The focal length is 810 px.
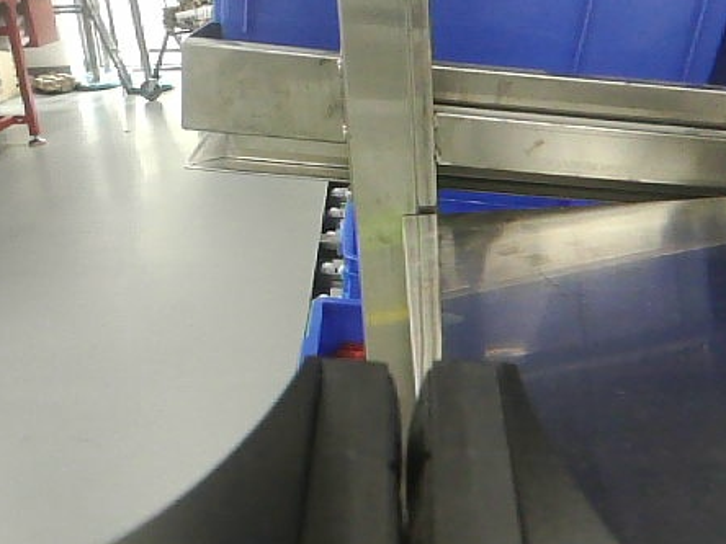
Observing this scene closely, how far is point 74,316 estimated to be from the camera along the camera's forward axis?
80.05 inches

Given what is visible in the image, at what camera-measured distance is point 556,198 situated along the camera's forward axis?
614 mm

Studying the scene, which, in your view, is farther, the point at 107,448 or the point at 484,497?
the point at 107,448

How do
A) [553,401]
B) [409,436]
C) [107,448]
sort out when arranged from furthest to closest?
[107,448]
[553,401]
[409,436]

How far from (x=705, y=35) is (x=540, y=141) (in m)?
0.216

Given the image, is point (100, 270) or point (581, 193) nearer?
point (581, 193)

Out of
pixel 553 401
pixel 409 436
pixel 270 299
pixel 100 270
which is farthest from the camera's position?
pixel 100 270

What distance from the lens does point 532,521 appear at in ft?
0.265

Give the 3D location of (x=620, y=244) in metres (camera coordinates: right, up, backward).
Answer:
(0.168, 0.018, -0.526)

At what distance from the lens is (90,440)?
156.7cm

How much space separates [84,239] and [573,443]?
236.0 cm

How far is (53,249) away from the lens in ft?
8.008

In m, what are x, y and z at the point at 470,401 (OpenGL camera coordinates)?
(0.013, -0.016, -0.102)

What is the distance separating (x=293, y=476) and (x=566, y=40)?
650 mm

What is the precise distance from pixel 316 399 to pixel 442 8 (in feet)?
1.987

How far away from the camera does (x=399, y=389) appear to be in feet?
1.623

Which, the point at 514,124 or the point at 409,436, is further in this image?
the point at 514,124

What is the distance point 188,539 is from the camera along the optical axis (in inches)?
2.99

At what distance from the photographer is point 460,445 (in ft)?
0.304

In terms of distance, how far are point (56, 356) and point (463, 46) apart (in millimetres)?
1463

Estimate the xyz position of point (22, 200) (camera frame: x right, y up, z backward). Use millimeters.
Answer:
(-1191, 254, -2865)

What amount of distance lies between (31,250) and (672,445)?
7.805 ft

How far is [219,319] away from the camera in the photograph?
198.7cm
